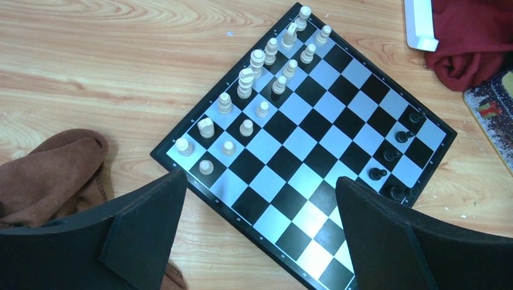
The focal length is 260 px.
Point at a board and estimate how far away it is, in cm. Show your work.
Pixel: (342, 109)
Edge pixels: (242, 233), (378, 69)
Size in pixels = sqrt((378 - 242)^2 + (233 - 69)^2) = 213 px
Real size ≈ 27.6 cm
Distance from the camera = focal length * real size / size in pixels = 260 * 27.6 / 213 = 33.7 cm
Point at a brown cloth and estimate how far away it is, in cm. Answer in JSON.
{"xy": [50, 180], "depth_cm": 26.2}
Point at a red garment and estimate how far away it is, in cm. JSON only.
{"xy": [472, 22], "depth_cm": 33.1}
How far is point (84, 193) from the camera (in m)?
0.276
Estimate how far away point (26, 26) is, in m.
0.318
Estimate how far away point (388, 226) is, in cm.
8.6
